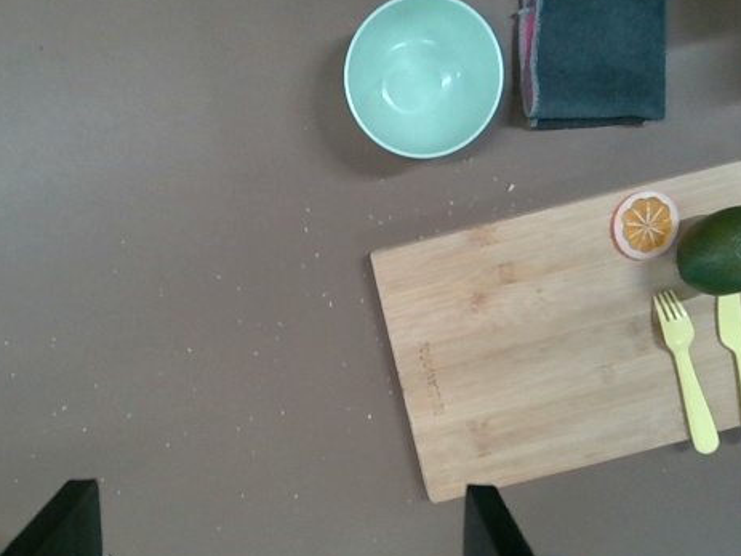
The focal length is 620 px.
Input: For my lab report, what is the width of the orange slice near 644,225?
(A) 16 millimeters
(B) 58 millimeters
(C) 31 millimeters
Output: B
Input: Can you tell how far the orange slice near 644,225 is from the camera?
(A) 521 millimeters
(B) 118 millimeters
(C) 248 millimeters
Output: A
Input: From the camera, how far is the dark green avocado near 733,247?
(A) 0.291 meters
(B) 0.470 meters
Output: B
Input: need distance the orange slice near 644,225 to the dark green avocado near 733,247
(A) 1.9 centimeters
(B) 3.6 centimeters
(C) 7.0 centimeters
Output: C
